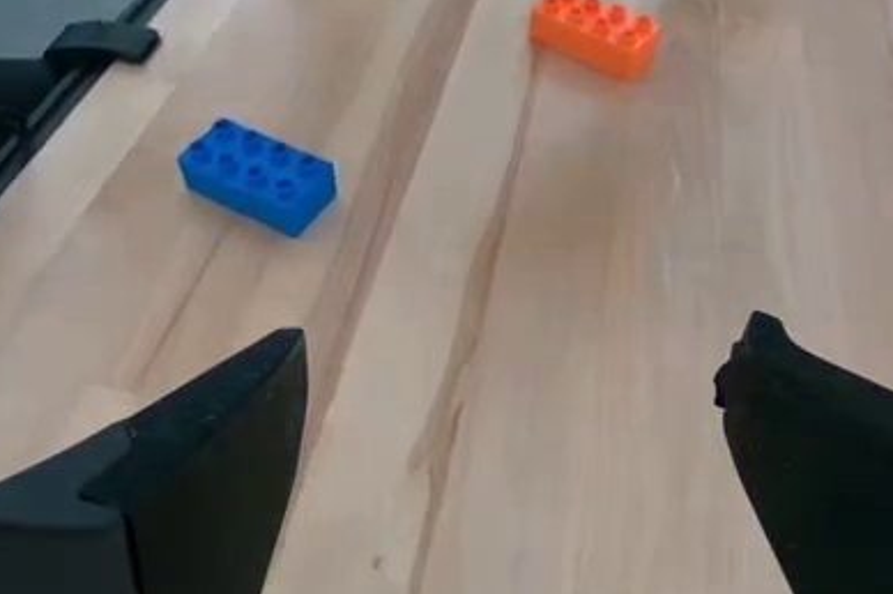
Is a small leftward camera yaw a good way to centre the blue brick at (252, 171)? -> yes
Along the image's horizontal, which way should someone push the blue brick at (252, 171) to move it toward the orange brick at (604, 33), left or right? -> right
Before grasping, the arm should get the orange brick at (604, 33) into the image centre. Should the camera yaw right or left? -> right
